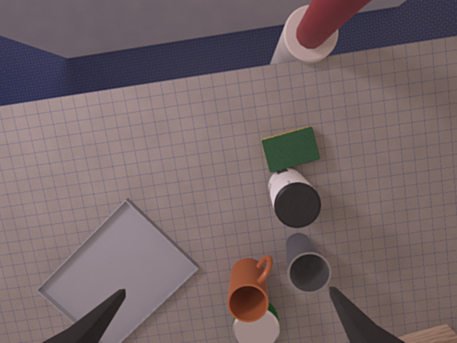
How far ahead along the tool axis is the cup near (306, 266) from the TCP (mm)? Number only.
333
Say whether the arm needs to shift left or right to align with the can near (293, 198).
right
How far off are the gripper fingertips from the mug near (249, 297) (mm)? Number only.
419
